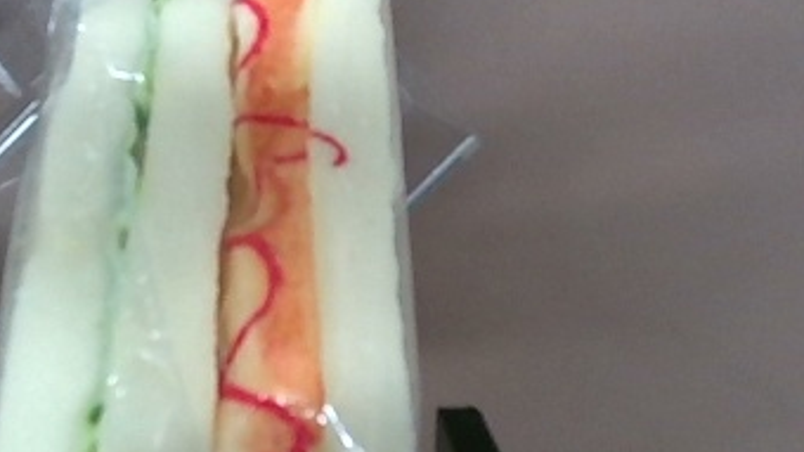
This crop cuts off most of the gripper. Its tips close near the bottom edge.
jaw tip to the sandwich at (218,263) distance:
4.9 centimeters
